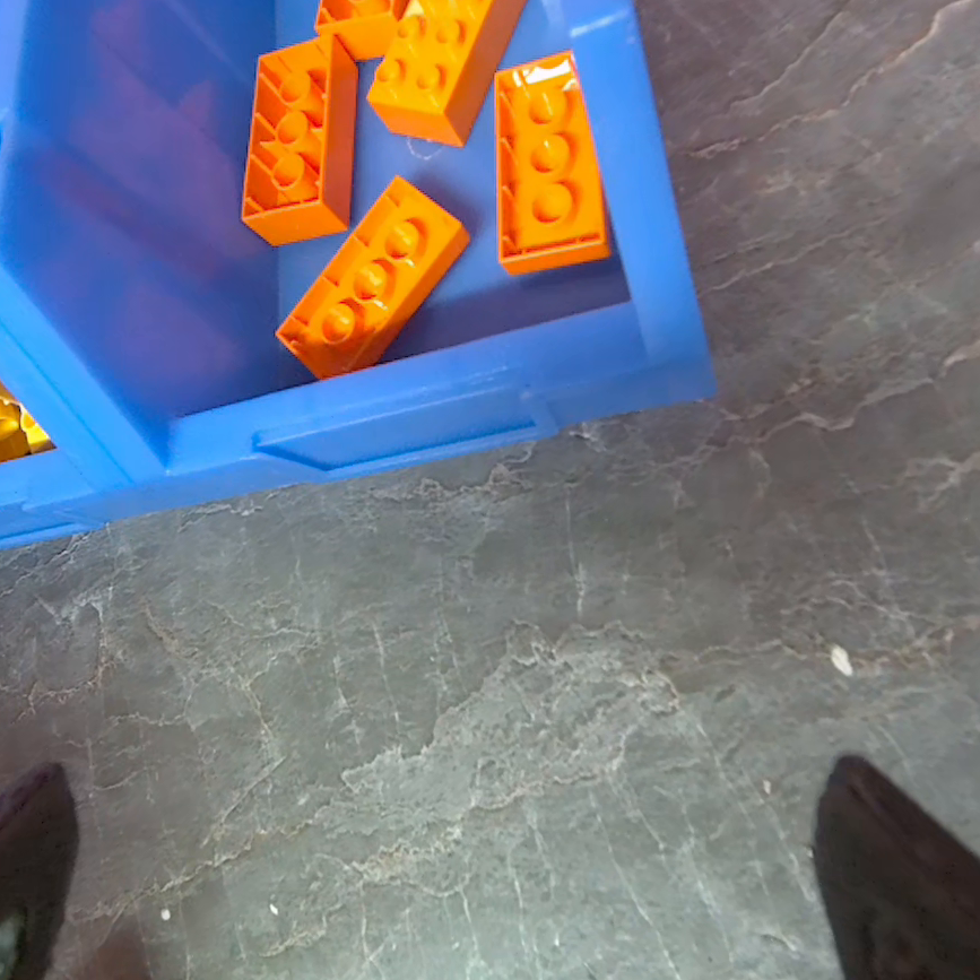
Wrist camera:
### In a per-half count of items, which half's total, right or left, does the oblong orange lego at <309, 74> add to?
Left

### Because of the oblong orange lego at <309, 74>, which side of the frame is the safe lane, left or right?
Right

